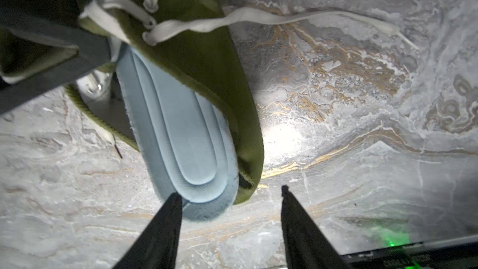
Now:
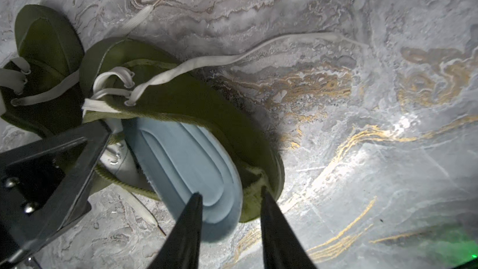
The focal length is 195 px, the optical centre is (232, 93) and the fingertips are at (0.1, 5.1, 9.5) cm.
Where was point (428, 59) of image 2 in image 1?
[469, 94]
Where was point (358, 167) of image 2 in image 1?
[362, 158]
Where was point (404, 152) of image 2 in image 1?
[404, 159]
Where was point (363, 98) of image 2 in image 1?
[402, 103]
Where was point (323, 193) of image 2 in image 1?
[320, 169]
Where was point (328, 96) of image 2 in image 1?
[375, 87]
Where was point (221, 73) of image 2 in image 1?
[280, 7]
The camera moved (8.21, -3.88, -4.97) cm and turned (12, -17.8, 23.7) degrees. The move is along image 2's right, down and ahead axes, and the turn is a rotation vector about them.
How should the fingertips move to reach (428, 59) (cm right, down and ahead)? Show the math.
Same point in image 1: (469, 94)
Lens distortion: small
With the camera's turn undone = (469, 94) rotated by (-12, 17.8, -23.7) degrees = (669, -24)
Shift in x = 669 - 428 = 241 px
Pixels from centre = 669 - 232 = 437 px
Depth = (focal length · move right - pixels from centre · move ahead) / shift = (195 · 8.21 - 437 · (-4.97)) / 241 = (1600.95 - (-2171.89)) / 241 = 3772.84 / 241 = 15.7 cm
Right of the camera ≈ 15.9 cm
Down from the camera ≈ -2.6 cm
Offset = (right, down, depth) - fingertips = (15.9, -2.6, 15.7) - (0.1, 5.1, 9.5) = (15.8, -7.7, 6.2) cm
Between the fingers? no
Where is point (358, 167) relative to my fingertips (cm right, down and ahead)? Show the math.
Same point in image 1: (362, 158)
Lens distortion: small
With the camera's turn undone = (362, 158) rotated by (-12, 17.8, -23.7) degrees = (531, 137)
Shift in x = 531 - 358 = 173 px
Pixels from centre = 531 - 232 = 299 px
Depth = (focal length · move right - pixels from centre · move ahead) / shift = (195 · 8.21 - 299 · (-4.97)) / 173 = (1600.95 - (-1486.03)) / 173 = 3086.98 / 173 = 17.8 cm
Right of the camera ≈ 11.5 cm
Down from the camera ≈ 6.3 cm
Offset = (right, down, depth) - fingertips = (11.5, 6.3, 17.8) - (0.1, 5.1, 9.5) = (11.4, 1.2, 8.3) cm
Between the fingers? no
